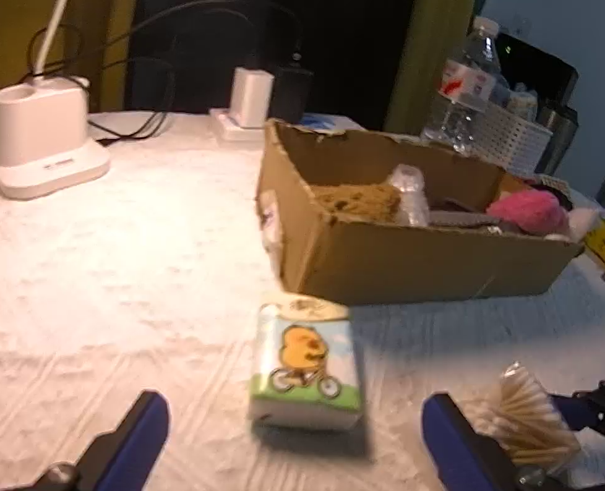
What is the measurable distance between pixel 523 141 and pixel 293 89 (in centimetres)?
35.3

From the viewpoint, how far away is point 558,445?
0.133m

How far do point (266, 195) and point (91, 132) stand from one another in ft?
0.752

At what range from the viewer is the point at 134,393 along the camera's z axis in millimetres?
144

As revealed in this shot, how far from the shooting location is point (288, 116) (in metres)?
0.399

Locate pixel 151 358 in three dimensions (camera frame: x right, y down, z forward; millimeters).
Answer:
(-71, 52, 162)

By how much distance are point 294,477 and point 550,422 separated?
0.127m

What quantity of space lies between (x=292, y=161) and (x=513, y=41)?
196.9 centimetres

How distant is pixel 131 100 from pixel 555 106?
806 mm

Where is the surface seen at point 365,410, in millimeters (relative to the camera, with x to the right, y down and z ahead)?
(31, 79, 169)

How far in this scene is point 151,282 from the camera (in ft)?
0.660

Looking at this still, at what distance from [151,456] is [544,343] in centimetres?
28.4

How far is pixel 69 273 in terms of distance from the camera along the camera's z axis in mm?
190

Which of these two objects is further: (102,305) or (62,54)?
(62,54)

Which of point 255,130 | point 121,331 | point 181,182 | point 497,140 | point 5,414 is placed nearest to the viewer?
point 5,414

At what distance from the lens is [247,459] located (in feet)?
0.441

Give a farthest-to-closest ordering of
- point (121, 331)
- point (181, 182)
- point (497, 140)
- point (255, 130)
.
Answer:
point (497, 140), point (255, 130), point (181, 182), point (121, 331)

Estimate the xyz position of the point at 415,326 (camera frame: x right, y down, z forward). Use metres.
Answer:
(0.071, 0.049, 0.227)

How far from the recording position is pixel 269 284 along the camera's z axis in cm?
22.5

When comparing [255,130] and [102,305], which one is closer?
[102,305]

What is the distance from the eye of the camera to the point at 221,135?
37.7 cm

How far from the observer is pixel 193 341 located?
0.177 m

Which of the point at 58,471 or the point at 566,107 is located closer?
the point at 58,471
